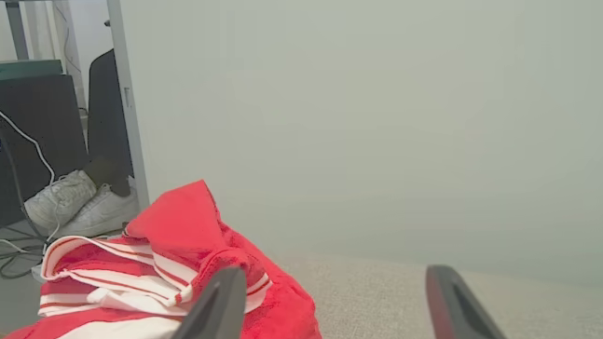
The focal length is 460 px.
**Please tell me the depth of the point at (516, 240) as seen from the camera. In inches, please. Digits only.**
27.3

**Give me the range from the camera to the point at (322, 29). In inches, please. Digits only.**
28.9

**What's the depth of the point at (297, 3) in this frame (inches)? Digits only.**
29.1

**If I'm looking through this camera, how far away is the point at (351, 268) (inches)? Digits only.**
18.3

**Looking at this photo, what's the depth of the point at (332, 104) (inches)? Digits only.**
29.7

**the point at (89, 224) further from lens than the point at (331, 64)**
yep

